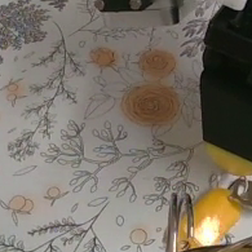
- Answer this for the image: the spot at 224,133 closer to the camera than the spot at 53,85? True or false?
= true
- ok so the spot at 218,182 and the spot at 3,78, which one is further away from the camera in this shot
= spot at 3,78
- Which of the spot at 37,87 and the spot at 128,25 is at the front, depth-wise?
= spot at 128,25
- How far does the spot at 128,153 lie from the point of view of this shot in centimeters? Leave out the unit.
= 30.9
